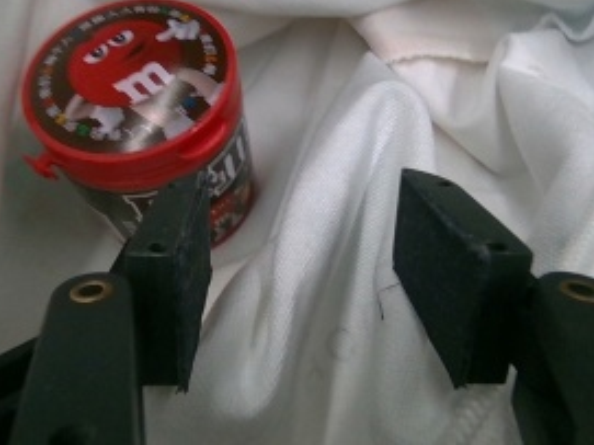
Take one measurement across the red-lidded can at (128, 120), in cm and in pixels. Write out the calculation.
Physical size ~ 6.0 cm
Edge pixels: (29, 120), (242, 120)
Size in pixels = 242 - 29 = 213 px
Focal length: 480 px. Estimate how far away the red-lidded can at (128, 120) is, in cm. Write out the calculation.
Distance from the camera = focal length * physical size / size in pixels = 480 * 6.0 / 213 = 13.5 cm
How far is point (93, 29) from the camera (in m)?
0.147
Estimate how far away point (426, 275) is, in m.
0.088
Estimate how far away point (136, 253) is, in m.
0.074
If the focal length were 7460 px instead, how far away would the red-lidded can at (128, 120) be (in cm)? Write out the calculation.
Distance from the camera = focal length * physical size / size in pixels = 7460 * 6.0 / 213 = 210.1 cm
